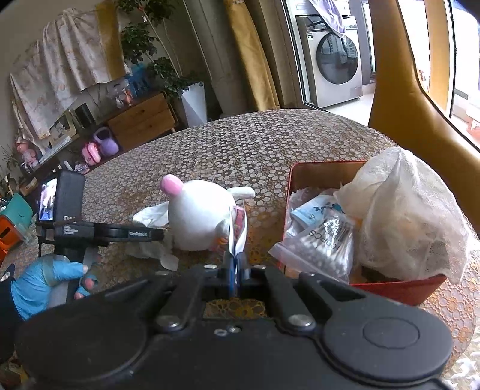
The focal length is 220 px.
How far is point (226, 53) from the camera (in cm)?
133.4
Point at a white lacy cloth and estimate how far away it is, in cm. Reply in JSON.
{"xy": [77, 53], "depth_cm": 111.3}
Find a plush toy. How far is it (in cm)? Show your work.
Pixel: (200, 206)
Edges: (197, 250), (209, 181)
Size in pixels = sqrt((209 - 197)^2 + (250 - 181)^2) = 70 px
Physical size ≈ 8.8 cm
Distance from the camera = focal length * physical size / size in pixels = 220 * 8.8 / 70 = 27.7 cm
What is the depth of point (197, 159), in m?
0.493
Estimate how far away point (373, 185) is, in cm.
19.1
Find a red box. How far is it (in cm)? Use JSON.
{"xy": [330, 174], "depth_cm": 28.1}
